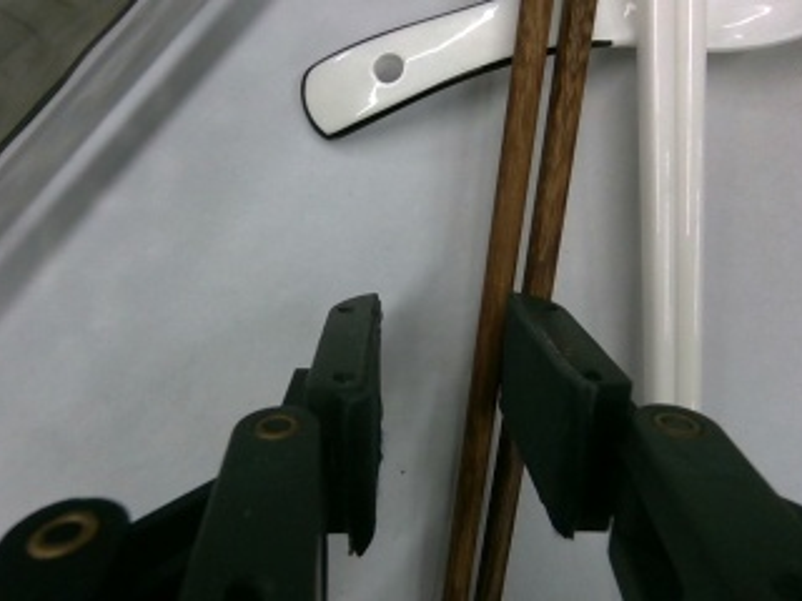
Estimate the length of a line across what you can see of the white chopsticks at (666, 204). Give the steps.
True size ≈ 1.2 cm
Endpoints: (642, 204), (700, 204)
Size in the image = 700 - 642 = 58 px
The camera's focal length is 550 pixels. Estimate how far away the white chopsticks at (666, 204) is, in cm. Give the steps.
Depth = focal length · true size / size in the image = 550 · 1.2 / 58 = 11.4 cm
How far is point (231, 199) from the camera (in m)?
0.122
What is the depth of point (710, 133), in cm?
13.1
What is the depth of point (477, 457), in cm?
11.9
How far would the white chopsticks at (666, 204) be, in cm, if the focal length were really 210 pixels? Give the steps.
Depth = focal length · true size / size in the image = 210 · 1.2 / 58 = 4.3 cm
